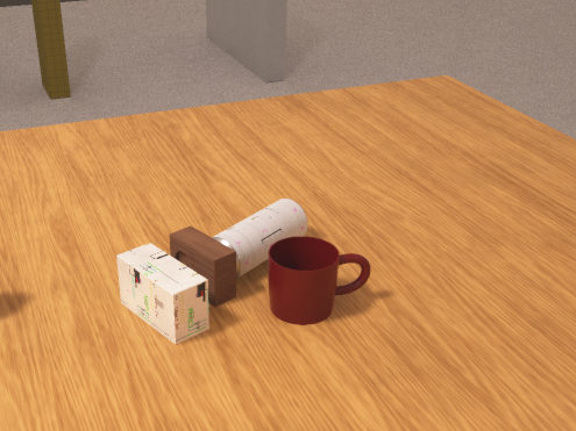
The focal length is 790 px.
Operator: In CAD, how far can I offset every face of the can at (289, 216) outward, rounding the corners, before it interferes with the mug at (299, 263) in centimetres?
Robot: 4cm
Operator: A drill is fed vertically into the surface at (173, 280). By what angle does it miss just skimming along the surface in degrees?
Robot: 90 degrees
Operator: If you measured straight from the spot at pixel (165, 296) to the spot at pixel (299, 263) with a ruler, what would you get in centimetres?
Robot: 17cm
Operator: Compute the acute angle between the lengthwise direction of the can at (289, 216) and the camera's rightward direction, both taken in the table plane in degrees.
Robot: 53 degrees
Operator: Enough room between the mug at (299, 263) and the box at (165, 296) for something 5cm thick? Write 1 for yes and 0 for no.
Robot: 1
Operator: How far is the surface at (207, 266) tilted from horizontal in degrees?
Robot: 90 degrees
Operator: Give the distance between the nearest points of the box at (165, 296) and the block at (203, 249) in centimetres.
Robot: 3cm
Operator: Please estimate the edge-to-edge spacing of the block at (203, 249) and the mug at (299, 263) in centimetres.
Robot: 4cm
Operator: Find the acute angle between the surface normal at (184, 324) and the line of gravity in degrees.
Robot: 90 degrees
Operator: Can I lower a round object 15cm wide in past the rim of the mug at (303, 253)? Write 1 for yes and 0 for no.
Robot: 0
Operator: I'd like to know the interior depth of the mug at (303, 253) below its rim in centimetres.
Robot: 6cm
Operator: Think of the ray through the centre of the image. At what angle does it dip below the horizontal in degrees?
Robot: 27 degrees
